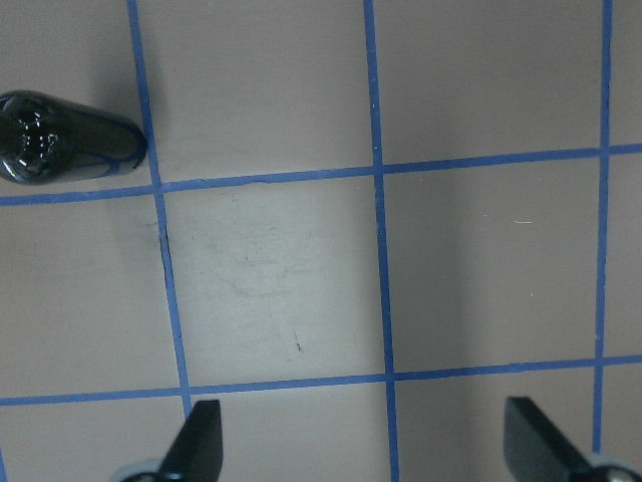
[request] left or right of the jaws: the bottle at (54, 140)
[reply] left
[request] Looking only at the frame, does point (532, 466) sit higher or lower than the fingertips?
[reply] lower
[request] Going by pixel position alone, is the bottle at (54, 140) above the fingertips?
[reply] yes
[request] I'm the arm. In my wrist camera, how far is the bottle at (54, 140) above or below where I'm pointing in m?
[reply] up: 0.114
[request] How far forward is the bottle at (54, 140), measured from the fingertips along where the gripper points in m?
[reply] 0.197
